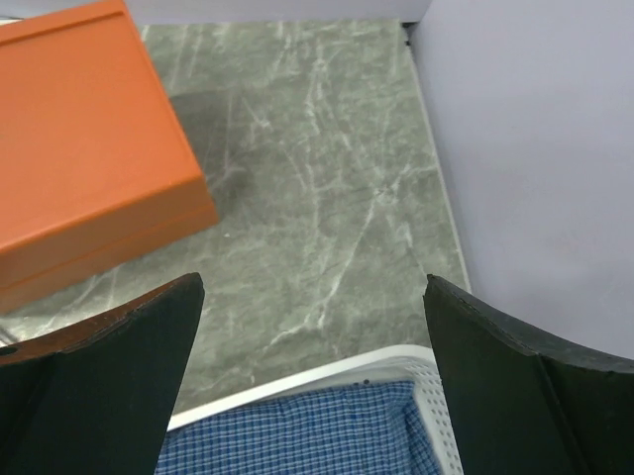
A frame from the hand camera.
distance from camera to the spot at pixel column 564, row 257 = 14 in
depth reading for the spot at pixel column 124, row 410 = 4 in
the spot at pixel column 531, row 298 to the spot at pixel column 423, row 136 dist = 9 in
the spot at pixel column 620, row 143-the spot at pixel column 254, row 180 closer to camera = the spot at pixel column 620, row 143
